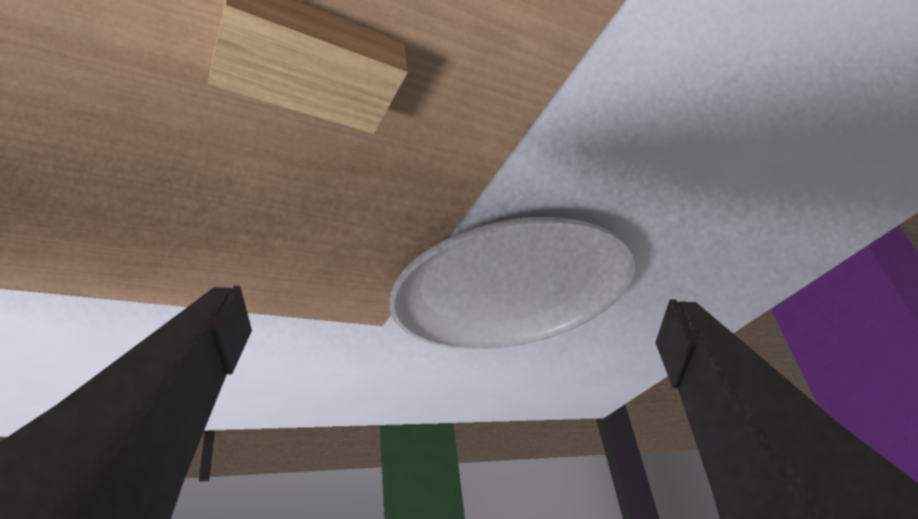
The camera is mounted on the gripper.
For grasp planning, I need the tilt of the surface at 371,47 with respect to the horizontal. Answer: 90 degrees
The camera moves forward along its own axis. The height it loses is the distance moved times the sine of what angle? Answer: 33 degrees
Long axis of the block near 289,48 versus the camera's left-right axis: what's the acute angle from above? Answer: 29 degrees
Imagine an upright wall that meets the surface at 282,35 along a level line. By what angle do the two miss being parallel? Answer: 90 degrees
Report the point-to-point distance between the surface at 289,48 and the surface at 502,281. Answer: 20.7cm
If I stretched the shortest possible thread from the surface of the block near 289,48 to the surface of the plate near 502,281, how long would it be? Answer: 8.6cm
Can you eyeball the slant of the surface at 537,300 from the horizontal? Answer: 0 degrees
